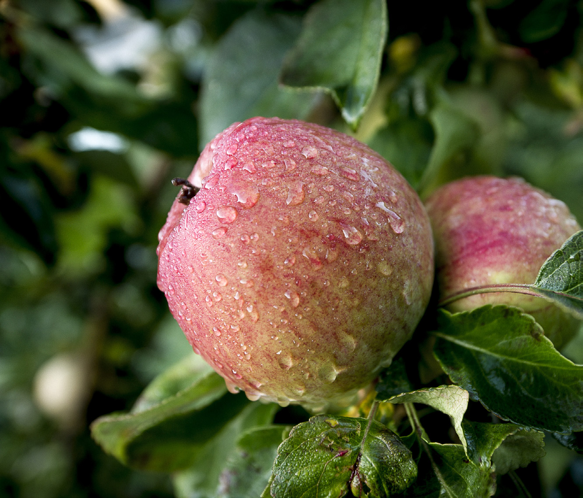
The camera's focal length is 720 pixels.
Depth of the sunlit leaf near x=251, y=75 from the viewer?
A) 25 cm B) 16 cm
A
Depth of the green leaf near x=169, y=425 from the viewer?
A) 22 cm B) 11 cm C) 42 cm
A
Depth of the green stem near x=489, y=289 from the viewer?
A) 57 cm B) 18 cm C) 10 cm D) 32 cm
B
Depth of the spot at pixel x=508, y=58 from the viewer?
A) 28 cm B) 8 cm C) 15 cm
A
